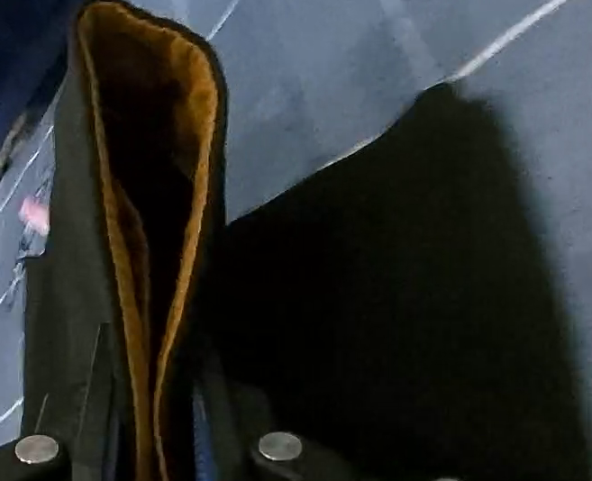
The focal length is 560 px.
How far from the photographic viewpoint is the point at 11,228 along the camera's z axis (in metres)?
0.511

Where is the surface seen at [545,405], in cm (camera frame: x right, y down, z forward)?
(6.7, 4.3, 13.1)

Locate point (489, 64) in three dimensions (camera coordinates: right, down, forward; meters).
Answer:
(0.064, -0.053, 0.163)

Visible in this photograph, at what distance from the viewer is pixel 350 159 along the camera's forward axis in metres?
0.195

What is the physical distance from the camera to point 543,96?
0.148 m

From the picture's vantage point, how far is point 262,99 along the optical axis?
0.248 meters

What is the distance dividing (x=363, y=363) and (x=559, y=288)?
67 mm

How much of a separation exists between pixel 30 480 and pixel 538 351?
0.123 meters

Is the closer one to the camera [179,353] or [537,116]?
[179,353]

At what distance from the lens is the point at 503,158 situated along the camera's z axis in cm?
15.5

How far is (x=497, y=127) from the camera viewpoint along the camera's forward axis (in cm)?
15.8

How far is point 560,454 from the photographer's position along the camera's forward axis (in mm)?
124

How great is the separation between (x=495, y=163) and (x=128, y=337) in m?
0.114

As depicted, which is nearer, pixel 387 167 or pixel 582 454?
pixel 582 454

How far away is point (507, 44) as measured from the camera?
0.523 ft

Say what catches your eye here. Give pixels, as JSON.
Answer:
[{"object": "pants", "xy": [156, 271]}]

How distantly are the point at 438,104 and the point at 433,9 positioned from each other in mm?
39

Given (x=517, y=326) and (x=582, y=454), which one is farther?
(x=517, y=326)
